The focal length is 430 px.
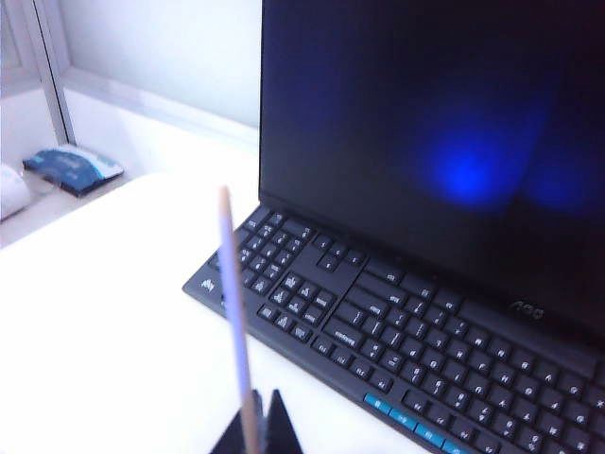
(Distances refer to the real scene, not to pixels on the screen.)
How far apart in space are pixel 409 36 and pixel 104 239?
0.40 meters

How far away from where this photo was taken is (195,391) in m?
0.37

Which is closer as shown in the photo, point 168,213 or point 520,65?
point 520,65

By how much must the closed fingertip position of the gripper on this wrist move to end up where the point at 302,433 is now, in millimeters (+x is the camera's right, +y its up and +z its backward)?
(4, -129, -249)

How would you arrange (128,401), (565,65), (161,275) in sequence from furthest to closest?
(161,275)
(128,401)
(565,65)

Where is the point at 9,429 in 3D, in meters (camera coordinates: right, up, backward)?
(-0.227, -0.155, -0.325)

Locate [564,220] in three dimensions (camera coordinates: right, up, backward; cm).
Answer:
(18.2, 0.3, -30.6)

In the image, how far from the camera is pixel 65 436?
0.33 meters

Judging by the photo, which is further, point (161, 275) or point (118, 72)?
point (118, 72)

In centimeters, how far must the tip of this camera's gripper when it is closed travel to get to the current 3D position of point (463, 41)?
27.1

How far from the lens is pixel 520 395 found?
34.7 centimetres

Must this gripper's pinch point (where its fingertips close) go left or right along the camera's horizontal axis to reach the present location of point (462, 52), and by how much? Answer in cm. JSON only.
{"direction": "right", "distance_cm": 11.2}

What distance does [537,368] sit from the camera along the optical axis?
358mm

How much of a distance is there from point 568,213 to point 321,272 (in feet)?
0.73

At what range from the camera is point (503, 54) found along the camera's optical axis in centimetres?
27.6

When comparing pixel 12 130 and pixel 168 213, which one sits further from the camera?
pixel 12 130

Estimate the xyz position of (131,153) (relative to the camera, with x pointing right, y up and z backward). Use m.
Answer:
(-0.281, 0.115, -0.689)

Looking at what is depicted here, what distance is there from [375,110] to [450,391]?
23.6 centimetres

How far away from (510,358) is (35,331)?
0.42m

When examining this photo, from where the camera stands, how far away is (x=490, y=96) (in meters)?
0.29

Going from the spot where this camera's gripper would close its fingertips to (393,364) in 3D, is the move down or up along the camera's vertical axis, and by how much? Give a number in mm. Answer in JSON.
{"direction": "down", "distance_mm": 83}

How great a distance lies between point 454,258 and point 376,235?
0.07 m

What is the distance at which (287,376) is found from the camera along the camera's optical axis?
1.264ft

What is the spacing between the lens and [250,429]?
0.08 metres

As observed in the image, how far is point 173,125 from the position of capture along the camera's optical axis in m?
0.61

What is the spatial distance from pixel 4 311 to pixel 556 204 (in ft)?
1.60

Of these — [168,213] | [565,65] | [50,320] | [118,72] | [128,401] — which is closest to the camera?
[565,65]
